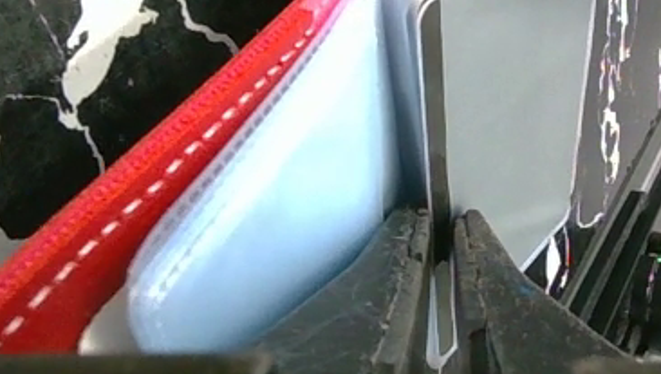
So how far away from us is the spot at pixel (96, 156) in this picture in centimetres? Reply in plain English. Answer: The distance from the camera to the spot at pixel (96, 156) is 11.7 cm.
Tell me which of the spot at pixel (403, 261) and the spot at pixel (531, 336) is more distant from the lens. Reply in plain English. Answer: Given the spot at pixel (403, 261) and the spot at pixel (531, 336), the farther one from the lens is the spot at pixel (403, 261).
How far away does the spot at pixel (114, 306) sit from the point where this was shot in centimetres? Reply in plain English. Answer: The depth of the spot at pixel (114, 306) is 9.2 cm.
